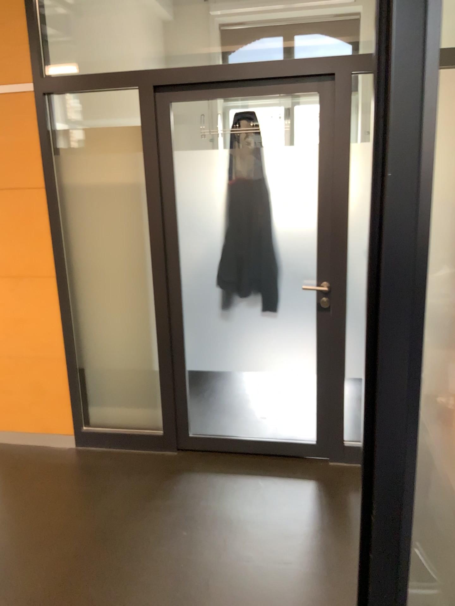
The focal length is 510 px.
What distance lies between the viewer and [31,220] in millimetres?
2863

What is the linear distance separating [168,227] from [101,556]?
161 centimetres

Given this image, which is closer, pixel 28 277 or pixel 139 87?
pixel 139 87

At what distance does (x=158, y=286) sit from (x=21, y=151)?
1051 mm

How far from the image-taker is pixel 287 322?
2793 millimetres

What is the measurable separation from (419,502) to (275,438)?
2283mm

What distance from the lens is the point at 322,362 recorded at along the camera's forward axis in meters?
2.79

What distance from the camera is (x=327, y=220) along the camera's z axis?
2611mm

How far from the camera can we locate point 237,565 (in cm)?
214

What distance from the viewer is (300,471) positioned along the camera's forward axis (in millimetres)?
2812

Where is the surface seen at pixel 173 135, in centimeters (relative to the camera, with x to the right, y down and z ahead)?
(-28, -84, 266)

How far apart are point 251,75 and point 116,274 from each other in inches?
51.8

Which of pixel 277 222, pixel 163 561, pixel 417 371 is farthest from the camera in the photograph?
pixel 277 222

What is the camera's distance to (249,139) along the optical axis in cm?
267

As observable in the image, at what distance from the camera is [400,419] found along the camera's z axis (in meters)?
0.82

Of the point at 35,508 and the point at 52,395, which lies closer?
the point at 35,508

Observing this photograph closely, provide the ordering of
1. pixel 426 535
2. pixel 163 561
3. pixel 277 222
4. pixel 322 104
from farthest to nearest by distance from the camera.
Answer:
1. pixel 277 222
2. pixel 322 104
3. pixel 163 561
4. pixel 426 535

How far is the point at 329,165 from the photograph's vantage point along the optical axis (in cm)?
253

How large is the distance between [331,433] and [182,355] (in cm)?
96

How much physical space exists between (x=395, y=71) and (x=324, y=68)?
1.86 m

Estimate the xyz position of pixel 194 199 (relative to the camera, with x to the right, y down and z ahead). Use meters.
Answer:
(-0.17, -0.52, 2.72)

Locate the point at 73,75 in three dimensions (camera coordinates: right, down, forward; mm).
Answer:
(-819, -1181, 2723)

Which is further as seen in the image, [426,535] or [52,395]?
[52,395]
